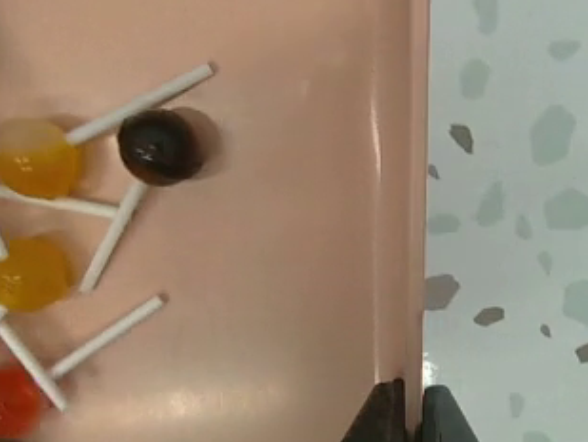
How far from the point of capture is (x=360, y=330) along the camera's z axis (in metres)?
0.155

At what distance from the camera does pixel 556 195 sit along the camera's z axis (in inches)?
9.61

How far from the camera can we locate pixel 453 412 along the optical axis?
4.78 inches

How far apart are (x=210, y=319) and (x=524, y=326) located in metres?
0.130

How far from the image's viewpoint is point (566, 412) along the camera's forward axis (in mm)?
252

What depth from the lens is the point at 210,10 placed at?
0.159m

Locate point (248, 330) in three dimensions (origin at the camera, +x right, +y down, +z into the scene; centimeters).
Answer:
(-0.9, 2.3, 16.0)

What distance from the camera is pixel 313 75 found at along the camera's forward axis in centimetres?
15.6

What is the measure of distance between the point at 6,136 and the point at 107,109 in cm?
2.1

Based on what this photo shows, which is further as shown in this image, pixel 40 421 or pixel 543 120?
pixel 543 120

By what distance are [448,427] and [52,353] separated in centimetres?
9.5

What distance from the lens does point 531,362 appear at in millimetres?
249

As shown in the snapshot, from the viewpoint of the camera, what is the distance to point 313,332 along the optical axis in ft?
0.517

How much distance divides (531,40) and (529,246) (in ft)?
0.218

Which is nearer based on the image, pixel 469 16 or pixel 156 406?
pixel 156 406

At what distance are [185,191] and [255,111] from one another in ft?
0.072

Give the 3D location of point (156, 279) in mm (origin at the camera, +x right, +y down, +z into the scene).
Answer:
(-28, 13, 164)

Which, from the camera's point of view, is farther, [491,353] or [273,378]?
[491,353]

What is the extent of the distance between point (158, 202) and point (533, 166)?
0.134 meters

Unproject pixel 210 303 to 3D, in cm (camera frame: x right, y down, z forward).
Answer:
(-1.7, 1.8, 16.2)

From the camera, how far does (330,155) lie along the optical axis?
6.12 inches
